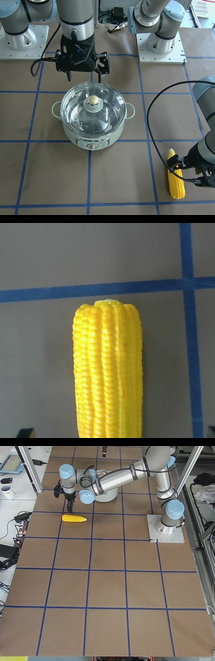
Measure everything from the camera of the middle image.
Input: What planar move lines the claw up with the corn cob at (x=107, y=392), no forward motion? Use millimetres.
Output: 5 mm left / 12 mm up
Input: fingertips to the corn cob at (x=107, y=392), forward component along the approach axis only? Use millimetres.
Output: Roughly 36 mm
